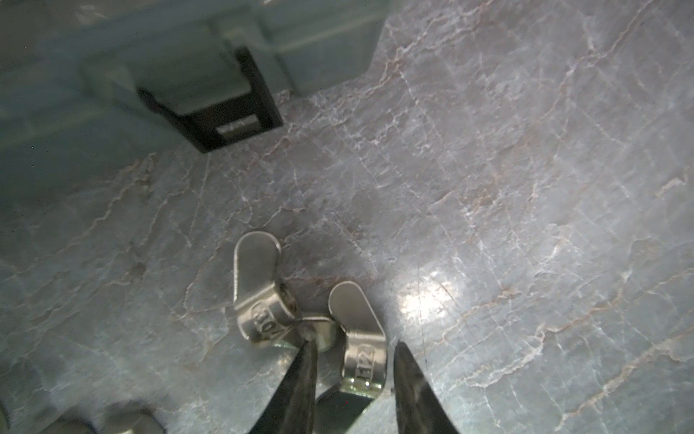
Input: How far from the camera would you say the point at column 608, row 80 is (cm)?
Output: 10.3cm
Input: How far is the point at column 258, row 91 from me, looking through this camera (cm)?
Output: 6.3cm
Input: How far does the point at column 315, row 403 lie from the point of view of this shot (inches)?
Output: 3.7in
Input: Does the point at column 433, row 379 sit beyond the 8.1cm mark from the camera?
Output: Yes
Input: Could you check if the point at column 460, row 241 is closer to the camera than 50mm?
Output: No
